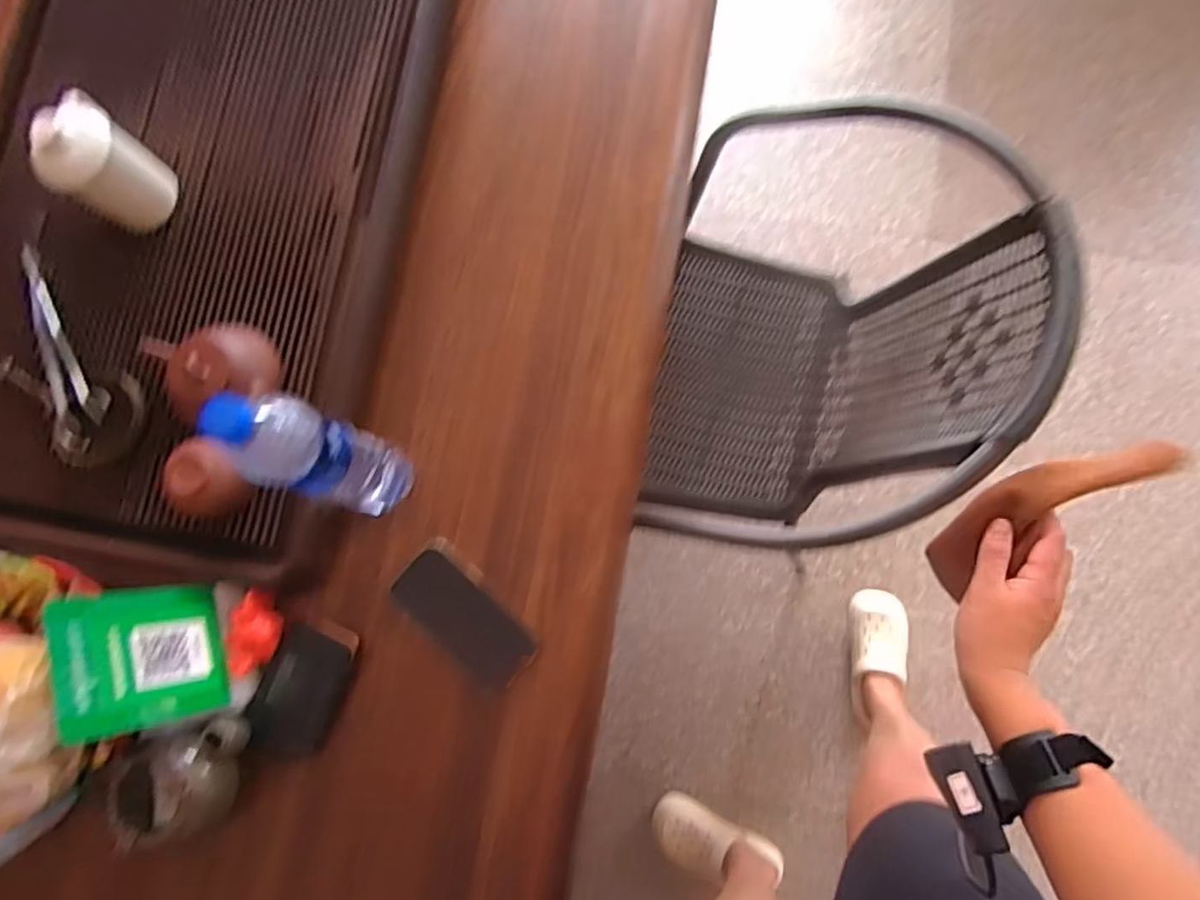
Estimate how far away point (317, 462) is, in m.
0.506
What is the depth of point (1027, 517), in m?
0.475
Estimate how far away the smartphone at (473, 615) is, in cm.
62.4
